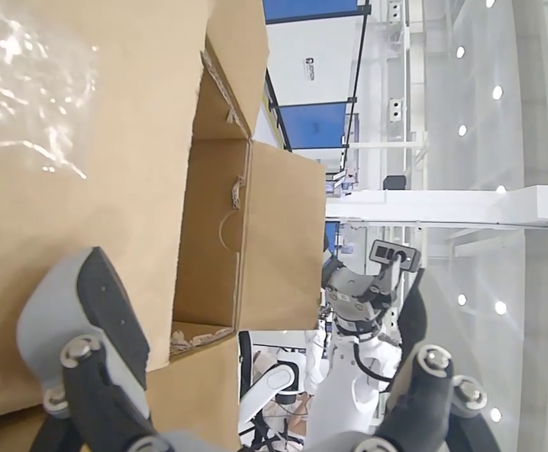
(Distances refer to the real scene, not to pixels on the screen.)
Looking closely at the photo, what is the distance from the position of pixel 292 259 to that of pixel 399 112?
653.6cm

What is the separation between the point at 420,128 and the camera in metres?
6.183

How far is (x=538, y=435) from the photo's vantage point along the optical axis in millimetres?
4342

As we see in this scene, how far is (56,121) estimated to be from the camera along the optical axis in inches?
4.23

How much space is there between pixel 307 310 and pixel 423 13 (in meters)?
7.605

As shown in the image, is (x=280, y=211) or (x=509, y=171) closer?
(x=280, y=211)

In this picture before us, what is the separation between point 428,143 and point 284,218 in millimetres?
6634

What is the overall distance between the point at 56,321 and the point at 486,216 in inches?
247.99

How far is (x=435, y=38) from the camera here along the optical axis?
608.9cm

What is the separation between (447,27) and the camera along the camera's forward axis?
6037mm

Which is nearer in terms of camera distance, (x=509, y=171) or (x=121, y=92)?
(x=121, y=92)

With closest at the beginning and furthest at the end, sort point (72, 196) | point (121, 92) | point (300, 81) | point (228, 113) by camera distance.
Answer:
point (72, 196) < point (121, 92) < point (228, 113) < point (300, 81)

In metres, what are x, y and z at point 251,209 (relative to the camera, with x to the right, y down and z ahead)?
(-0.026, -0.020, 0.372)

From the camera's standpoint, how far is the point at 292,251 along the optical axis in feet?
1.285

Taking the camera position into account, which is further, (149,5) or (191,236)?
(191,236)

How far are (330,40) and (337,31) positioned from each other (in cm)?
11.9

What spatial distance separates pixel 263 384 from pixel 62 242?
81.18 inches

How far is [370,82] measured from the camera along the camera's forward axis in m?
6.057

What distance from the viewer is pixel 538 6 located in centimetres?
490.8

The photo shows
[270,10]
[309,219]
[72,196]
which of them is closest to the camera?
[72,196]

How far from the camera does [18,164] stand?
0.093 meters

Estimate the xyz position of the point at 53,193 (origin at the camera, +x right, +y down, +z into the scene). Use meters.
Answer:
(-0.078, -0.012, 0.105)

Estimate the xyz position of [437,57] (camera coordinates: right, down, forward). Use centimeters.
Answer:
(309.6, -321.4, 610.1)
